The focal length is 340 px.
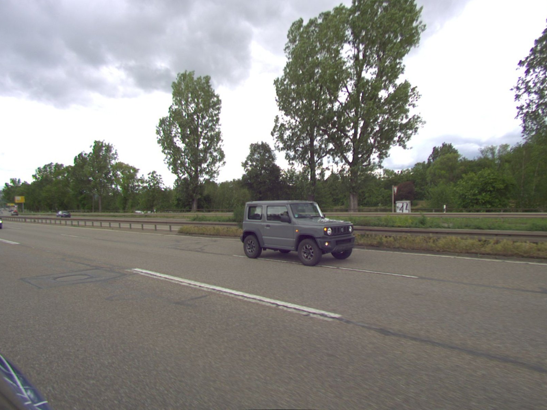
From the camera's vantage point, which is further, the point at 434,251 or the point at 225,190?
the point at 225,190

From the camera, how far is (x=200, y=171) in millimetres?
61609

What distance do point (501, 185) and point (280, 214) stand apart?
1050 inches

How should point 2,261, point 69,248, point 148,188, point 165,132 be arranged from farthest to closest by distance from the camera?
point 148,188 > point 165,132 > point 69,248 > point 2,261

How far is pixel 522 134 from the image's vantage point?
1102 inches

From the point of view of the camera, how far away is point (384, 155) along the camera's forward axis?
134 feet

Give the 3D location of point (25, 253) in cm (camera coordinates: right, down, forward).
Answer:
(-829, 156, 1166)

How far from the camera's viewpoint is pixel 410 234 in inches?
440

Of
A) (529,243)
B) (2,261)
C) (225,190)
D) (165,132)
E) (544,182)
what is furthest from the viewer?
(225,190)

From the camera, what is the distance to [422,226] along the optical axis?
1111 centimetres

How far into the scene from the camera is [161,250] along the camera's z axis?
11857mm

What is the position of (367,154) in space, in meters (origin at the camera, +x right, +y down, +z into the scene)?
(10.00, -5.16, 35.92)

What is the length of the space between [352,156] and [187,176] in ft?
116

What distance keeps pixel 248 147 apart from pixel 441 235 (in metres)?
41.0

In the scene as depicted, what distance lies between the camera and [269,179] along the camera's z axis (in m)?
47.1

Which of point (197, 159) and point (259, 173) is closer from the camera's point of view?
point (259, 173)

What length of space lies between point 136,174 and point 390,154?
2378 inches

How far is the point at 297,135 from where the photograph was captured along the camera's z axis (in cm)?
4066

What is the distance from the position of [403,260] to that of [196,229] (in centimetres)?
1267

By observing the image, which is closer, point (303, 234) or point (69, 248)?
point (303, 234)

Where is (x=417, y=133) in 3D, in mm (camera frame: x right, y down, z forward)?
(14695, -7097, 34277)

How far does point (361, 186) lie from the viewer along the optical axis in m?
37.0

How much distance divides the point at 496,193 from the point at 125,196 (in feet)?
244
